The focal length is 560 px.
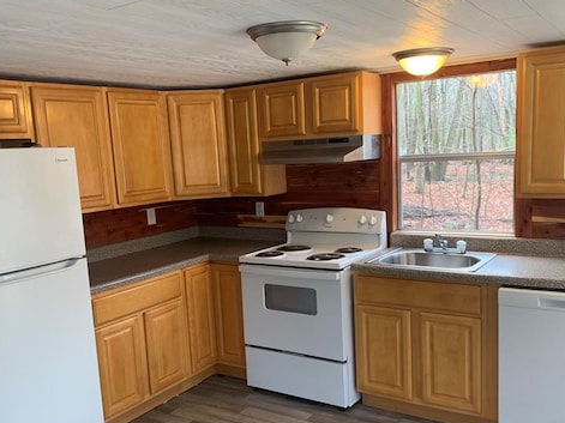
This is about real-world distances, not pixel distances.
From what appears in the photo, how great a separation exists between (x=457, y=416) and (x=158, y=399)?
183cm

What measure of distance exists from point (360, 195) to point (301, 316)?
989mm

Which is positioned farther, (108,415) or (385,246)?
(385,246)

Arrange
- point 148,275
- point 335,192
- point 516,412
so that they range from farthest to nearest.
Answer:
point 335,192 > point 148,275 > point 516,412

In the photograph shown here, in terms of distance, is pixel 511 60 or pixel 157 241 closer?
pixel 511 60

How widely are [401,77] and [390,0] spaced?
5.83 feet

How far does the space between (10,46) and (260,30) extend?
3.38ft

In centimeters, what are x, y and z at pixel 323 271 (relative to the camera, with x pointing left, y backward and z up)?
(-24, -327, -35)

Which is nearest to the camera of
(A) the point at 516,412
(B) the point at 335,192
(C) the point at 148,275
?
(A) the point at 516,412

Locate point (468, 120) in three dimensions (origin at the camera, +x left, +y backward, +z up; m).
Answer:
(-1.14, -3.50, 0.56)

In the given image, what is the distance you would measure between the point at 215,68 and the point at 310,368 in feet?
6.10

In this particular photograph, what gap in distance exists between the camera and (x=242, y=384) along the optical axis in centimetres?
383

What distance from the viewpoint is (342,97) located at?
3.54 meters

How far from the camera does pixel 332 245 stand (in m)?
3.86

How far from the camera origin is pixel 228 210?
4.48 metres

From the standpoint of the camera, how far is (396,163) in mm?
3766

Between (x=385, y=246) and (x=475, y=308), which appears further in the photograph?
(x=385, y=246)

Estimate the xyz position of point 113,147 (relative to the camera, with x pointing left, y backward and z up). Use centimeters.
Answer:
(106, -353, 40)

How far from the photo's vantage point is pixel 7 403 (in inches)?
95.8

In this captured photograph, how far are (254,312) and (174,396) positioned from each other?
795 mm

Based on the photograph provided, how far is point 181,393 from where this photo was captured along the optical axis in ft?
12.2

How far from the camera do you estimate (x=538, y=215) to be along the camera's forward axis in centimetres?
328

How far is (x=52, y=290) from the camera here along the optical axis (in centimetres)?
261
